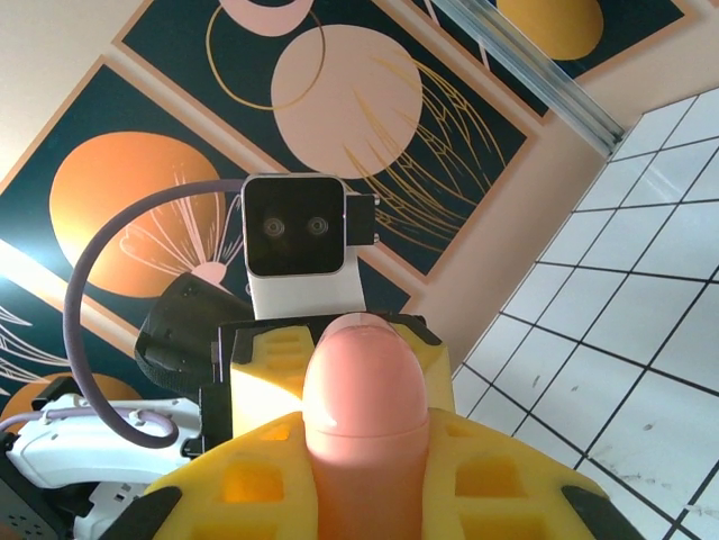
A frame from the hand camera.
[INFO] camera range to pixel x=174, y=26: 698 mm
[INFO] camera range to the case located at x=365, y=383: 72 mm
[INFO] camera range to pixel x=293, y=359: 131 mm
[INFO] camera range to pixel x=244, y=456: 72 mm
